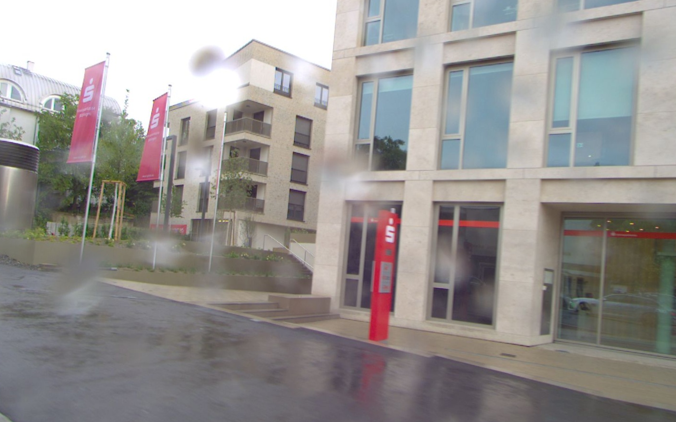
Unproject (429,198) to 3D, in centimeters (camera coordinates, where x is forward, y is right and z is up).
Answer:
(1311, 253, 32)

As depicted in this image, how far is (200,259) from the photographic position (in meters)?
18.0

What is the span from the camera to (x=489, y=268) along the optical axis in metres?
12.4

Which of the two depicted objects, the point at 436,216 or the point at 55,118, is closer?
the point at 436,216

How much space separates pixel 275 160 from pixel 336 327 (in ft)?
85.8

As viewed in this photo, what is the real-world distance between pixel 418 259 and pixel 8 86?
1911 inches

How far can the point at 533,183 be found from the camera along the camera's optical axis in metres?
11.9

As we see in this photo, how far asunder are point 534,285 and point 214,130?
3187cm

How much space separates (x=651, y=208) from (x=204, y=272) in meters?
13.6

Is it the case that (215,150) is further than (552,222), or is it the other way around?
(215,150)

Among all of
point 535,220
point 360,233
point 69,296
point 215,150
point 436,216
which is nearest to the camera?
point 69,296

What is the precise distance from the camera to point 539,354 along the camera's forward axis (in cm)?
1044

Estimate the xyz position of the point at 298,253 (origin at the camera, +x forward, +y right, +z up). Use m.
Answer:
(28.03, -2.37, -2.48)

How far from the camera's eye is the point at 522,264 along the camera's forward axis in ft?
38.3

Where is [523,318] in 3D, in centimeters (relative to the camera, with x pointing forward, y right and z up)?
(1149, 457, -257)

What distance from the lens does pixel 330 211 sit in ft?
47.7

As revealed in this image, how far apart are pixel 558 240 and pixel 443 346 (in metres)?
4.71

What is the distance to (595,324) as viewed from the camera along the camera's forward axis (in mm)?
12128

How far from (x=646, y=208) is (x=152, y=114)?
15473 millimetres

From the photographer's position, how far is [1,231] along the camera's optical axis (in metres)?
15.5

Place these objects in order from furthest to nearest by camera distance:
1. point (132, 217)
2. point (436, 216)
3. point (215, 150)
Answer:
point (132, 217) → point (215, 150) → point (436, 216)

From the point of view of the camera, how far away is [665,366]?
10444 mm

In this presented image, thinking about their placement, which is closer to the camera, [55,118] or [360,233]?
[360,233]
